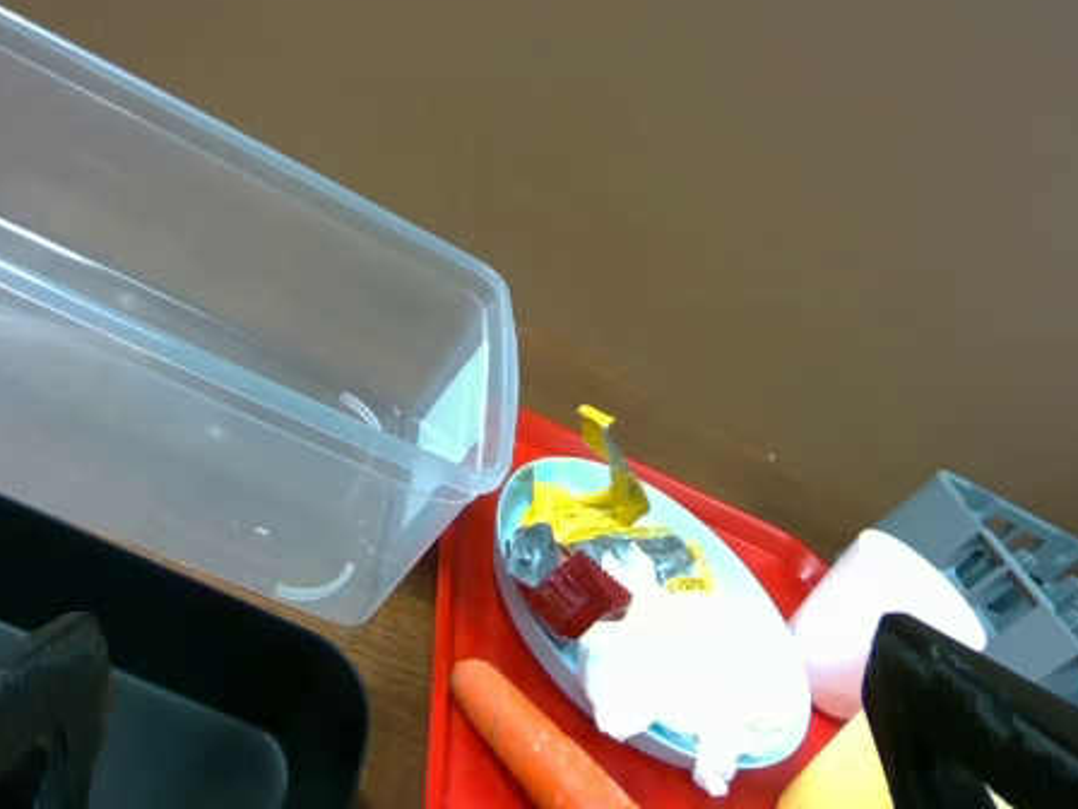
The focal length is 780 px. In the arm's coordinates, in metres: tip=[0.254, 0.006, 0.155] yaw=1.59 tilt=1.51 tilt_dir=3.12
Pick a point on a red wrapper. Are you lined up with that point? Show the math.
Red wrapper: at (581, 595)
Spot straight below the gripper: below the picture
Offset right in the picture ~ 0.113 m
Offset up in the picture ~ 0.170 m
Picture right, in the arm's axes = (cos(yaw), sin(yaw)) = (cos(1.59), sin(1.59)) = (-0.019, 1.000)
Picture up, in the arm's axes = (-sin(yaw), cos(yaw)) = (-1.000, -0.019)
Move = offset right * picture right + offset up * picture up = 0.113 * (-0.019, 1.000) + 0.170 * (-1.000, -0.019) = (-0.172, 0.110) m
Target = tip + move = (0.254, 0.006) + (-0.172, 0.110) = (0.082, 0.116) m
Length of the move = sqrt((-0.172)**2 + 0.110**2) = 0.204 m
Lined up (within 0.02 m)? 0.204 >= 0.02, so no
